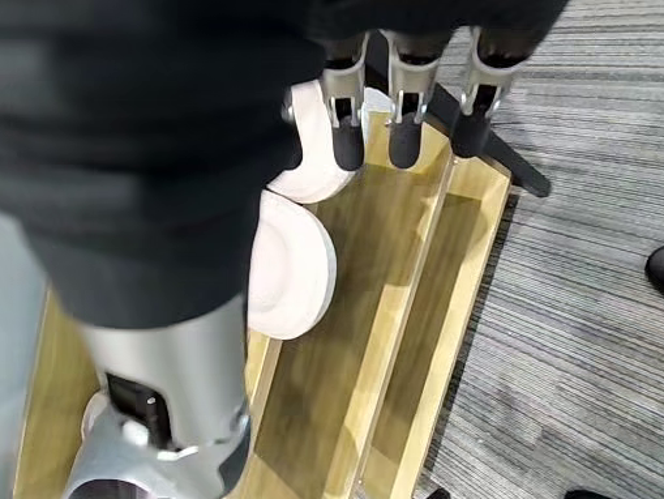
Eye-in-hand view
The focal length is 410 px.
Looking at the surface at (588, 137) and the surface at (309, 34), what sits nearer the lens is the surface at (309, 34).
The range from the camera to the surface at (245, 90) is 4.5 cm.
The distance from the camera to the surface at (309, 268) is 25.1 cm.
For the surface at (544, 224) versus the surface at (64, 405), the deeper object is the surface at (544, 224).
